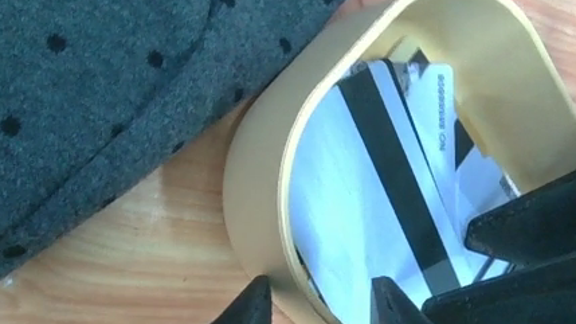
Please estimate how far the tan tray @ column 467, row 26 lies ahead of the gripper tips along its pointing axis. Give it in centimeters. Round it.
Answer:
8cm
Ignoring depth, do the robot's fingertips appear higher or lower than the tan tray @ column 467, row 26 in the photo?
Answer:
lower
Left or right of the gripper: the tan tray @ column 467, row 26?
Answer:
right
